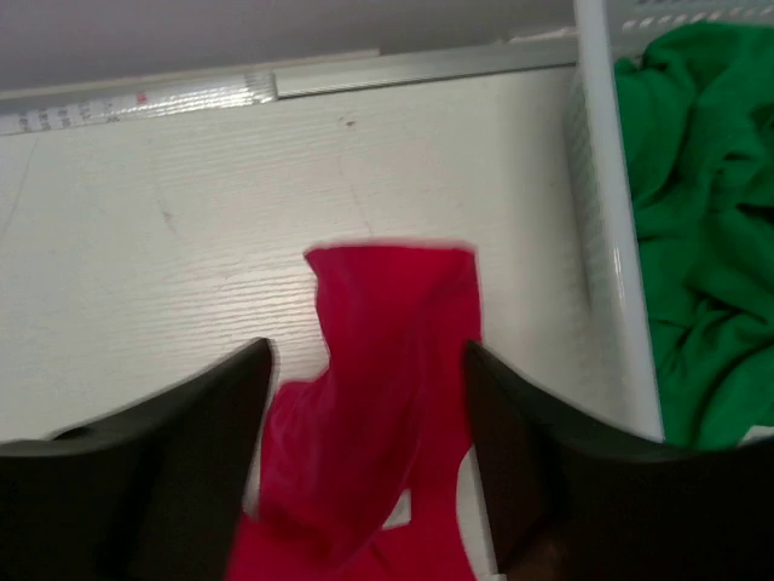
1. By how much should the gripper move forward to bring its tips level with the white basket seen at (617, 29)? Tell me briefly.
That'd be 20.6 cm.
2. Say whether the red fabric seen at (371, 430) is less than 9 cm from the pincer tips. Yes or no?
no
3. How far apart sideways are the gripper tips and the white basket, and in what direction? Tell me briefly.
Best guess: 13.6 cm to the right.
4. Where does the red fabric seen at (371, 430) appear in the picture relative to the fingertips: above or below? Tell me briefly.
The red fabric seen at (371, 430) appears below the fingertips in the picture.
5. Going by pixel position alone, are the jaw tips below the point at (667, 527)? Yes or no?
No.
